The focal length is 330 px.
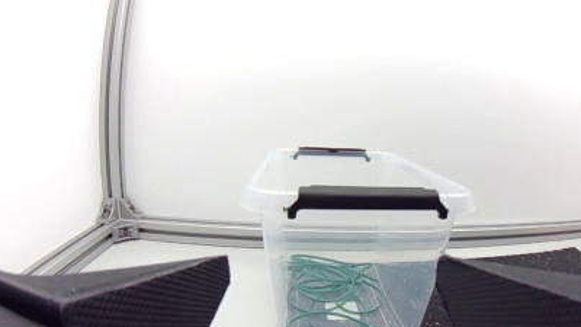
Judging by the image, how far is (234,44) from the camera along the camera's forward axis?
1.948 ft

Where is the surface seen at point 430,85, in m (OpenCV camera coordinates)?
(0.269, -0.156, 0.587)

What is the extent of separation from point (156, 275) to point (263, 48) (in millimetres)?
579

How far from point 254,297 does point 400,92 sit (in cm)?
44.4

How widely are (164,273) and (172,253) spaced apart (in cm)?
54.0

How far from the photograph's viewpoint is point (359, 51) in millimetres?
585

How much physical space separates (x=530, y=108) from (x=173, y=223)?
31.31 inches

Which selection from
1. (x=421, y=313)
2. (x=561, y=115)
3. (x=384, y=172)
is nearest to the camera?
(x=421, y=313)

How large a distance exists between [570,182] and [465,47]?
1.451 feet

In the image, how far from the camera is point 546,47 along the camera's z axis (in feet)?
1.811

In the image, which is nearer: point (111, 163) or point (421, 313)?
point (421, 313)

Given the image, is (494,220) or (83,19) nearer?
(83,19)

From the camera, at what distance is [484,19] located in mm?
556

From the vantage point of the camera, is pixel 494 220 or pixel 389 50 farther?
pixel 494 220

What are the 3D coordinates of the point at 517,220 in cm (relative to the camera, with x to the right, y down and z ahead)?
(52.1, 12.9, 62.1)

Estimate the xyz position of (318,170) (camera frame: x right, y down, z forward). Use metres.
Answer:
(0.043, 0.011, 0.506)

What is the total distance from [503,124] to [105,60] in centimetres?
82.7

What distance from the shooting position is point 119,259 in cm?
51.3

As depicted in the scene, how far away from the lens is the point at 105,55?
1.829 ft

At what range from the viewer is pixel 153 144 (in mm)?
632

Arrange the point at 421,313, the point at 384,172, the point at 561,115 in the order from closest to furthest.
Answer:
1. the point at 421,313
2. the point at 384,172
3. the point at 561,115

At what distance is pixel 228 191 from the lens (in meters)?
0.639

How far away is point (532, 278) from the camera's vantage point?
55mm
